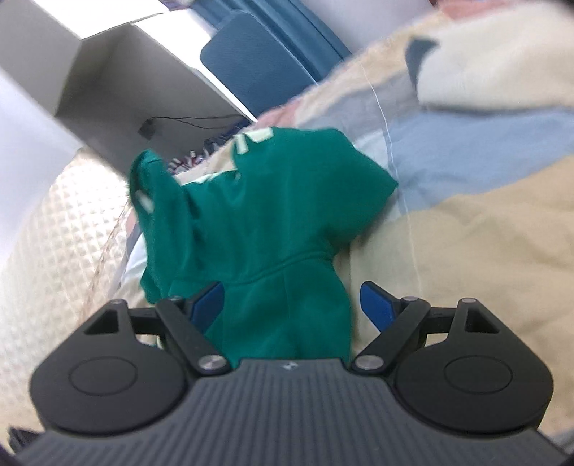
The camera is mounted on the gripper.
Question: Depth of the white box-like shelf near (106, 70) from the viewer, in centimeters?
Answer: 110.0 cm

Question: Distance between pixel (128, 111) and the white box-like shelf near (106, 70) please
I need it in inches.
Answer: 12.4 in

